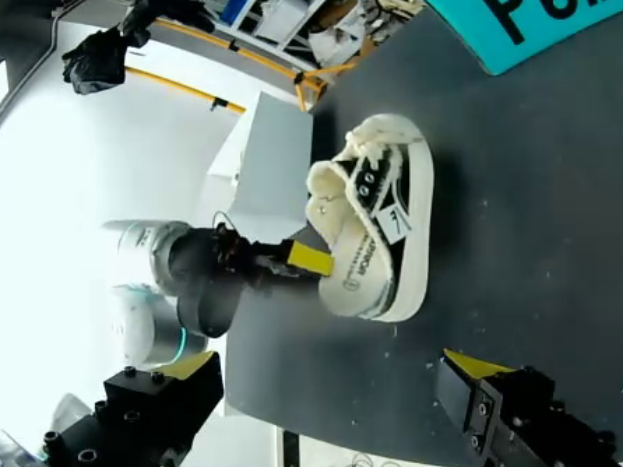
- Before I do anything, I need to know how wide the sneaker at pixel (368,209) is. Tell me briefly.
- Probably around 13.4 cm.
- please estimate depth for the sneaker at pixel (368,209)
Answer in a sentence.
- It's about 27.3 cm away.
